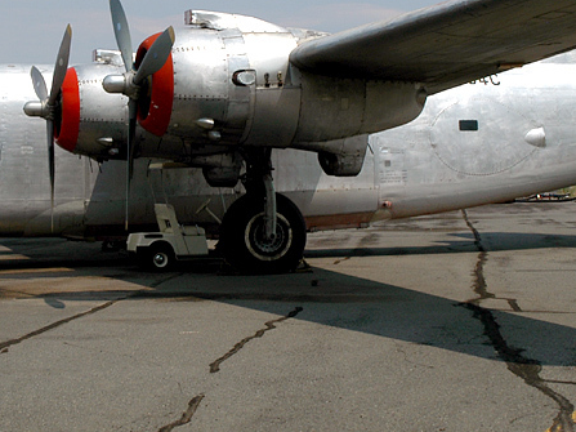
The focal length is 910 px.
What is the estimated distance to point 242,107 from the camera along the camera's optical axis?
41.9 feet

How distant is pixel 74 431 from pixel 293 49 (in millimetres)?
7966

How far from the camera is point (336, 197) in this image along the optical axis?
664 inches

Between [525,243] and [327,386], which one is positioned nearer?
[327,386]

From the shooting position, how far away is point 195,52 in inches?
495

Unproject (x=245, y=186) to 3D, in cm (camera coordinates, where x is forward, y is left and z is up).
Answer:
(1485, 70, 49)

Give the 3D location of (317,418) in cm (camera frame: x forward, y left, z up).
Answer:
(653, -20, -141)

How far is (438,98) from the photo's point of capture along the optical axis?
17.6 m

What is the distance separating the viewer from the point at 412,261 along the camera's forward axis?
1729cm

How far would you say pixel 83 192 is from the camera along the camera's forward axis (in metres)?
15.7

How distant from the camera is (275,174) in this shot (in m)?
16.5

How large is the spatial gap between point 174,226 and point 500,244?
861cm

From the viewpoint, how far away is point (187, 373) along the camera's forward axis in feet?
25.6

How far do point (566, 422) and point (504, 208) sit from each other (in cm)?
3681

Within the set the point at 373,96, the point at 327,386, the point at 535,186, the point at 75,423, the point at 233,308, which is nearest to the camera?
the point at 75,423

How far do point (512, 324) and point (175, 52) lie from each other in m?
5.74

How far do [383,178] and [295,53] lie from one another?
4.97 meters

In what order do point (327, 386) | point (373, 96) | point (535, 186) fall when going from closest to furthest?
1. point (327, 386)
2. point (373, 96)
3. point (535, 186)

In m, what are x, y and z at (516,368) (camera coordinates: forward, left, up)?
(8.13, -1.96, -1.30)

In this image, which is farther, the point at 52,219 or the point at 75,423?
the point at 52,219

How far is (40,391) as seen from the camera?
7.16 metres

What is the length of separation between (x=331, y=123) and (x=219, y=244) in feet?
10.3
